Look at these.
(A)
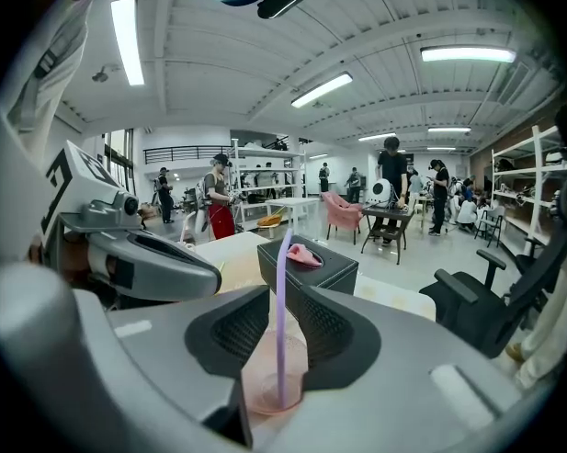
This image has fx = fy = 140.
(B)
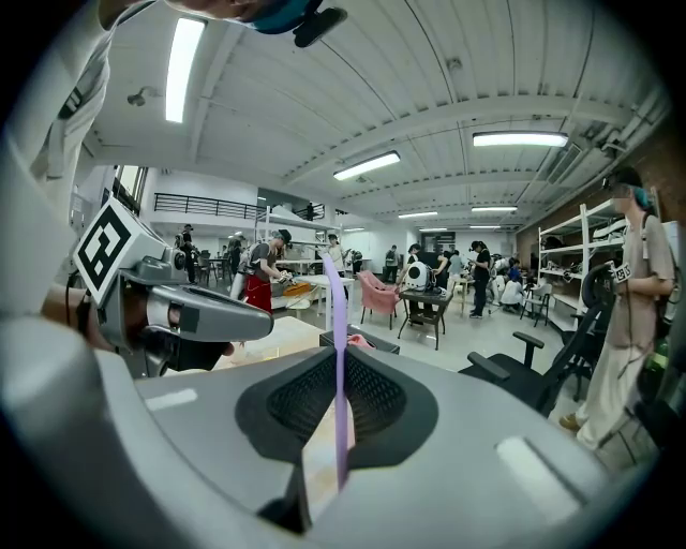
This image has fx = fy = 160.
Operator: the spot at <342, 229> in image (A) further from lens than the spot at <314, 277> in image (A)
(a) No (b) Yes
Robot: b
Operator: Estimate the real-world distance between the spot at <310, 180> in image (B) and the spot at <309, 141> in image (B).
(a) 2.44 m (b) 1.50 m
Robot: b
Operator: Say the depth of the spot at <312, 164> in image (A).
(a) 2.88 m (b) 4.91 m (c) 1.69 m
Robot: b
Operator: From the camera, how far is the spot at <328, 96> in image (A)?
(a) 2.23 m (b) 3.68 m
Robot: a
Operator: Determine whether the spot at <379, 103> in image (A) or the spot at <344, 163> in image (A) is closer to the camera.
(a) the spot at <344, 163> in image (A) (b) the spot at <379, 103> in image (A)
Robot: b
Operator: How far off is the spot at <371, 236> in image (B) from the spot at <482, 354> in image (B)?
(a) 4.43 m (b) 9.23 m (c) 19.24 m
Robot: a
